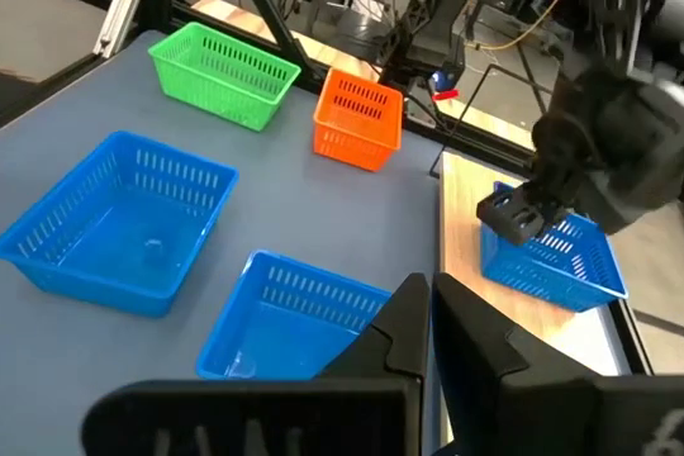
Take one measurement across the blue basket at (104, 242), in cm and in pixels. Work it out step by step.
Real size ≈ 14.9 cm
Edge pixels: (70, 297), (153, 141)
Size in pixels = √((153 − 70)² + (297 − 141)²) = 177 px
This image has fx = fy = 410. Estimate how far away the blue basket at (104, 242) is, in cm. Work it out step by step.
Distance from the camera = focal length × real size / size in pixels = 410 × 14.9 / 177 = 34.5 cm
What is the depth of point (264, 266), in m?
0.34
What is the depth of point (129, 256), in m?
0.35
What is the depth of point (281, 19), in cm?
58.0
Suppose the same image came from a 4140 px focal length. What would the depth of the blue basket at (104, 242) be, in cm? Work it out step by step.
Distance from the camera = focal length × real size / size in pixels = 4140 × 14.9 / 177 = 348.5 cm
